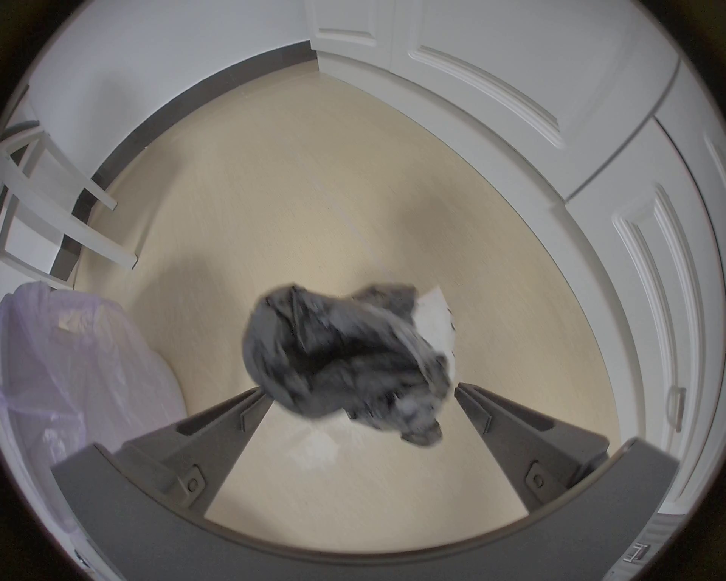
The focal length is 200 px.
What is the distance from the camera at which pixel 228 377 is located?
7.82 inches

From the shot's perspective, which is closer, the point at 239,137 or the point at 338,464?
the point at 338,464

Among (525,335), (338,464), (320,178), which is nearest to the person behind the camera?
(338,464)

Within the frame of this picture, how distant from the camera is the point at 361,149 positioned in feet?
0.983

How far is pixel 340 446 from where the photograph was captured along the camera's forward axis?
0.596 ft

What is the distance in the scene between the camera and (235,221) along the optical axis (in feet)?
0.844

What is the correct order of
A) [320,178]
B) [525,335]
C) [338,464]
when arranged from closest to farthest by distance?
[338,464] < [525,335] < [320,178]

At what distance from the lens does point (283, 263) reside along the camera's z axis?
23.9 centimetres

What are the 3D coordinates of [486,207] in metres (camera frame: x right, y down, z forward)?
(0.201, -0.135, 0.270)

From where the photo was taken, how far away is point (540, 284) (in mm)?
238

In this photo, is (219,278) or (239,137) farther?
(239,137)

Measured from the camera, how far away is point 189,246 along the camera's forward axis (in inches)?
9.72

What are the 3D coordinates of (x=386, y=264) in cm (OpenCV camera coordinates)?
(2.9, -3.2, 24.0)

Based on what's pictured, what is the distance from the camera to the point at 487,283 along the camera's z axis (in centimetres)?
23.6

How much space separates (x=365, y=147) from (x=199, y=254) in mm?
326

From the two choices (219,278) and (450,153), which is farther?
(450,153)

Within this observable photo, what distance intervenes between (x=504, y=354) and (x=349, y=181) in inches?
12.87

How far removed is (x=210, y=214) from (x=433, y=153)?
0.403 meters

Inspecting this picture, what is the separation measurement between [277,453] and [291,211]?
31.4 centimetres

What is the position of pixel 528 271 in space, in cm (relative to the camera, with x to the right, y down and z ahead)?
(25.2, -3.0, 24.3)

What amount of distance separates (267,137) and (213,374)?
1.439 ft

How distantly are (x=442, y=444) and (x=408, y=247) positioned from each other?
24.6 cm

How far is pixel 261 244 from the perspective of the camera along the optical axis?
0.246m
